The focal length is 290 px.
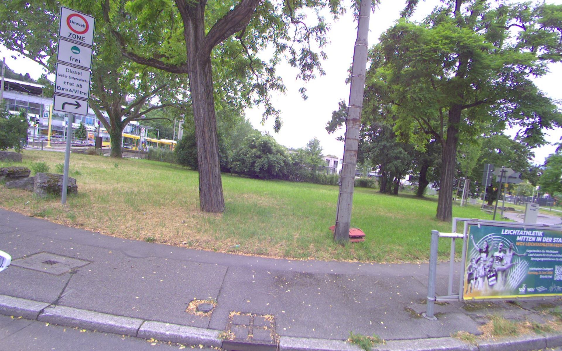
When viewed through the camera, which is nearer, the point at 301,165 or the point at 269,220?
the point at 269,220

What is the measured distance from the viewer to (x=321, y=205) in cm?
1149

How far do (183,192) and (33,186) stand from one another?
383cm

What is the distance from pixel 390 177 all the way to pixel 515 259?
2654 cm

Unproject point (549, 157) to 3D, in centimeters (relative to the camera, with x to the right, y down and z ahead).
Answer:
(4340, -398, 4695)

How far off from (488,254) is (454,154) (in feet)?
27.6

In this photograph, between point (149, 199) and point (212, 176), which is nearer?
point (212, 176)

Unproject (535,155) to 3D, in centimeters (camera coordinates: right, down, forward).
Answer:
(3210, -338, 3656)

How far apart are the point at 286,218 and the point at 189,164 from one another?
71.5 feet

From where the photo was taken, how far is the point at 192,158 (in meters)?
25.9

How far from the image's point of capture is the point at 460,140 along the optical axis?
34.5 feet

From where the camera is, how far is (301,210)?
9596 millimetres

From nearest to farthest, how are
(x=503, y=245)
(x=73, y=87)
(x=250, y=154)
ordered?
(x=503, y=245)
(x=73, y=87)
(x=250, y=154)

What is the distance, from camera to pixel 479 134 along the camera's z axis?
10.4 meters

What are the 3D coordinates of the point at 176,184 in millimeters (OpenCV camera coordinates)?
(-4264, 46, 11586)

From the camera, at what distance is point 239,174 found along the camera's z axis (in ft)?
87.2

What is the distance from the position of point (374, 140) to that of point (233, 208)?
62.7ft

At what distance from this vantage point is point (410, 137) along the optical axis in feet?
46.0

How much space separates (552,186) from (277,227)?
196ft

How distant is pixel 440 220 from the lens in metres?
11.0

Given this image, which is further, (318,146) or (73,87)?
(318,146)

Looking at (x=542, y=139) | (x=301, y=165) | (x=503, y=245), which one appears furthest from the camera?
(x=301, y=165)

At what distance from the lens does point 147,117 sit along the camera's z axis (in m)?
25.5
